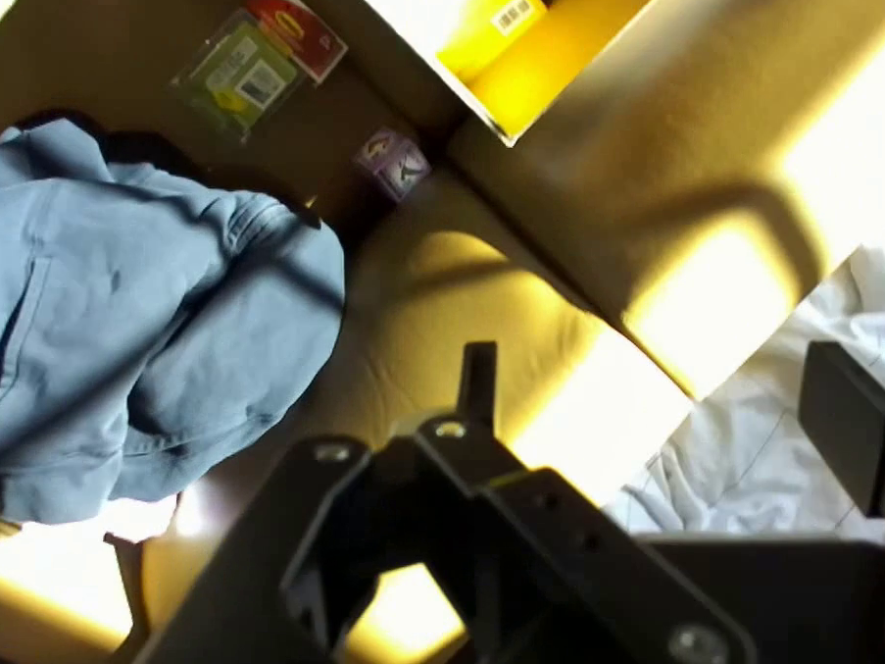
1. What depth does the camera see the hoodie at?
68.5 cm.
2. To pick up the small purple box, how wide is it across?
8.2 cm.
3. Estimate the real-world distance between the small purple box at (391, 162) and the green package at (242, 79).
19.0 cm.
